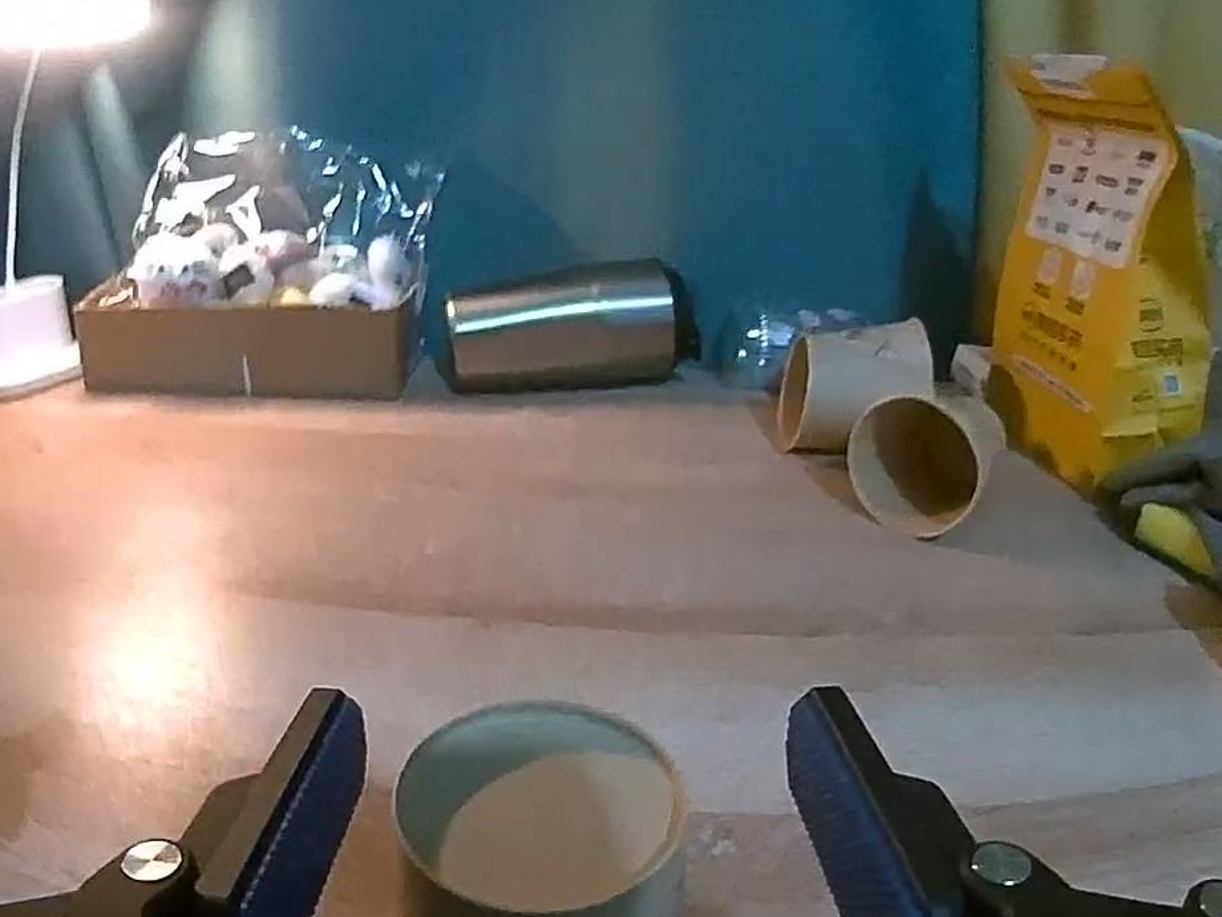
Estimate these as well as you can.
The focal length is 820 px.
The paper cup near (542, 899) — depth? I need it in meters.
0.120 m
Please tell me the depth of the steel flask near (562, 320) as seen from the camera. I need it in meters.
0.534 m
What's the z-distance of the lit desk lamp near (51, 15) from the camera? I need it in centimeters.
41.4 cm
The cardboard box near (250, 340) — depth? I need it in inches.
20.4 in
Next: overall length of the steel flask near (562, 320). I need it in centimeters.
16.5 cm
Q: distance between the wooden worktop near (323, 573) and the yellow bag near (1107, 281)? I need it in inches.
17.6 in
